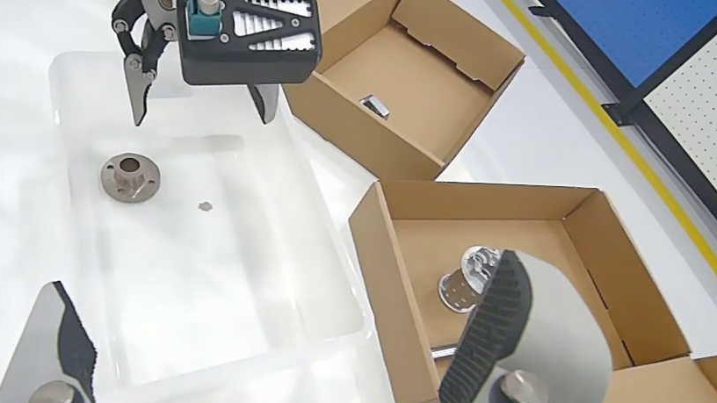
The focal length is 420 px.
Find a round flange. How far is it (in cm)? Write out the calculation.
Location: (132, 179)
Opposite edges: (101, 177), (160, 177)
Span in the image = 160 − 101 = 59 px
Actual span ≈ 5.3 cm
Distance from the camera = focal length × actual span ÷ span in the image = 420 × 5.3 ÷ 59 = 37.7 cm
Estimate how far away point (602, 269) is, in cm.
49.8
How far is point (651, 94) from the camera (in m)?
1.59
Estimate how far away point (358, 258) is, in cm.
43.2
